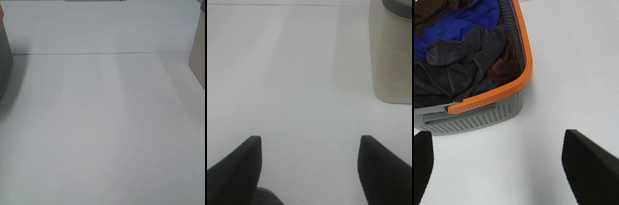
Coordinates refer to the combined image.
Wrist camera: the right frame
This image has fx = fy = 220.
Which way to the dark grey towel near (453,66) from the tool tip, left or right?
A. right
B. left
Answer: B. left
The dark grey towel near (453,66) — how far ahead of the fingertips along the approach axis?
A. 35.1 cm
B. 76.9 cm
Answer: A. 35.1 cm
